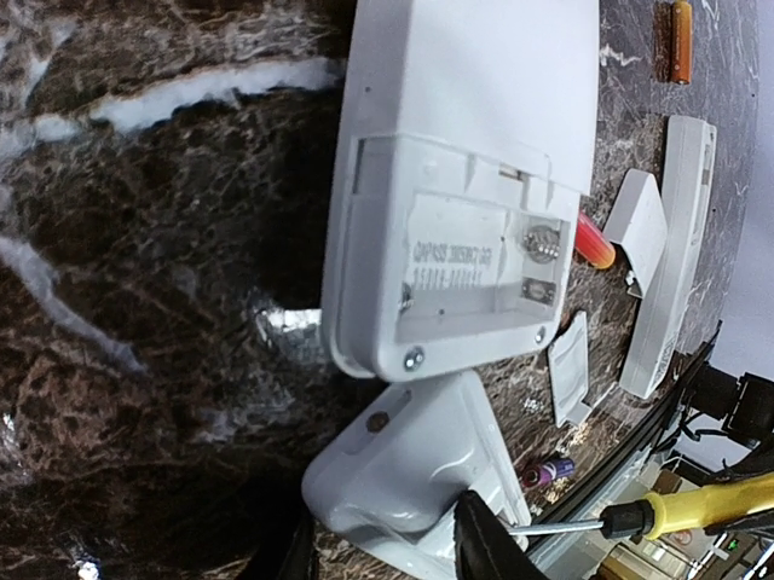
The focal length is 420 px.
Distance from the claw tips to the screwdriver is estimated at 4.1 inches.
Expressed in the hand's own frame, the displacement to the orange battery near (681, 73) is 5.5 inches right, 4.9 inches up and 4.2 inches forward.
